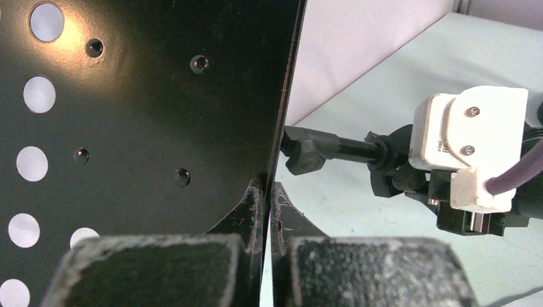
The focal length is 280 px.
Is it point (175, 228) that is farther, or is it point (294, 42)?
point (175, 228)

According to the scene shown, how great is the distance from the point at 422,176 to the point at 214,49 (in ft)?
0.604

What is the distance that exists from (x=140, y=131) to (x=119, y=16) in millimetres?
61

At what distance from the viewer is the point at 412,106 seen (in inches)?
20.79

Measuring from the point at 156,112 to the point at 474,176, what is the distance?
0.530 feet

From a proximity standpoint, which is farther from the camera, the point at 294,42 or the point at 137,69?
the point at 137,69

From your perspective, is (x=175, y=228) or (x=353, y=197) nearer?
(x=175, y=228)

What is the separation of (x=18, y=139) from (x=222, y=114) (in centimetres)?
13.2

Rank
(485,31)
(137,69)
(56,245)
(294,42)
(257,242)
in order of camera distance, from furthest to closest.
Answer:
(485,31), (56,245), (137,69), (294,42), (257,242)

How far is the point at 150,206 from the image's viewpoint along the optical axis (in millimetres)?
154

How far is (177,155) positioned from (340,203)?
35.3cm

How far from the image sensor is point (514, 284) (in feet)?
1.070

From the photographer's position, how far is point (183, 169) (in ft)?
0.484

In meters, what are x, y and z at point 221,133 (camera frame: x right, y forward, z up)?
(-0.026, 0.140, 0.011)

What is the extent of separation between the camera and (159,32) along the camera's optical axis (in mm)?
141

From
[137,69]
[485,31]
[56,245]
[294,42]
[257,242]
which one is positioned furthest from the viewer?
[485,31]

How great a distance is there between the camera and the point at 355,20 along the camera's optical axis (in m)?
0.522

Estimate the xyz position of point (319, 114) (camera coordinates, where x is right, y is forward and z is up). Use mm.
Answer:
(99, 581, 86)

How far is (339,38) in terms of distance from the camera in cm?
52.4

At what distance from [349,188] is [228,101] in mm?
368

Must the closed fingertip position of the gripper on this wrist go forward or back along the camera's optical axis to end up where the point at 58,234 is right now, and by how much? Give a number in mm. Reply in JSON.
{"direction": "forward", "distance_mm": 19}

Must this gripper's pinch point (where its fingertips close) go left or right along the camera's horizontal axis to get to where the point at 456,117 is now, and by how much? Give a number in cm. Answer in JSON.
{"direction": "right", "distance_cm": 9.2}

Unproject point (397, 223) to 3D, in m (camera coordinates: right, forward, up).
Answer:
(0.185, 0.406, -0.102)

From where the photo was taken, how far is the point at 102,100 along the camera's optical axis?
15.1 centimetres

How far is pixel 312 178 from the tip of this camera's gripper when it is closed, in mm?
353

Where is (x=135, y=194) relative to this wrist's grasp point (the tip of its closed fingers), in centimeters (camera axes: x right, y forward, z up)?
(-7.6, 0.5, -0.5)

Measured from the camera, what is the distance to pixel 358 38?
552mm
